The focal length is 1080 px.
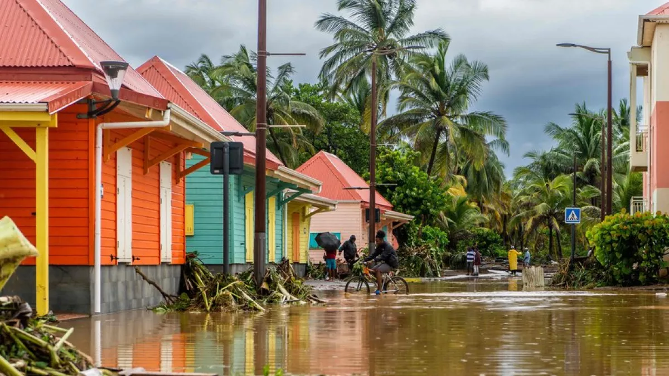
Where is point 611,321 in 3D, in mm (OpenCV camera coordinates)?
(3997, 1924, 15539)

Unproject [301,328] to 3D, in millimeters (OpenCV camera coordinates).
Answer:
(-429, 1817, 13922)

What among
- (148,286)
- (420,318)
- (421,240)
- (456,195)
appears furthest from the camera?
(456,195)

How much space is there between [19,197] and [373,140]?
80.2 feet

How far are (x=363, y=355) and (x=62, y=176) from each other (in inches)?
285

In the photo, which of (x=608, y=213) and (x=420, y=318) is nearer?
(x=420, y=318)

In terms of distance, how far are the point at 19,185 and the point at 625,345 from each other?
9.01 meters

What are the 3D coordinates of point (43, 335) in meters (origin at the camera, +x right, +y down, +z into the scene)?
(-1.98, 1.00, 7.31)

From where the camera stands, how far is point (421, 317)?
53.8ft

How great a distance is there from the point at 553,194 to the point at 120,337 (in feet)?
203

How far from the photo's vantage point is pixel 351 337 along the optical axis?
41.2 ft

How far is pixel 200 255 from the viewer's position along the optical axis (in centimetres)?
2572

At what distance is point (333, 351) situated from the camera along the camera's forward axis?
1080cm

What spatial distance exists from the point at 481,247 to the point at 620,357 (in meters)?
65.7

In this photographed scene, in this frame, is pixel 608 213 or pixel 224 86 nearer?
pixel 608 213

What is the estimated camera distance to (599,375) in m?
8.79

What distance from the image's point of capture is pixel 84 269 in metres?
15.9

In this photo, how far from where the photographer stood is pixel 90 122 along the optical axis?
52.0 feet

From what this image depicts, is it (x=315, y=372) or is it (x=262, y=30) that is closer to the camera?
(x=315, y=372)

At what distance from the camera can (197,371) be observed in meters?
8.91

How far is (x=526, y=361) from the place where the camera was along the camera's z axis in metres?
9.79

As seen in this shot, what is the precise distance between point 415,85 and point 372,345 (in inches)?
1753

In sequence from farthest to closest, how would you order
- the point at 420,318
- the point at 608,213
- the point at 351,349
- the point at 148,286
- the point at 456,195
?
the point at 456,195, the point at 608,213, the point at 148,286, the point at 420,318, the point at 351,349
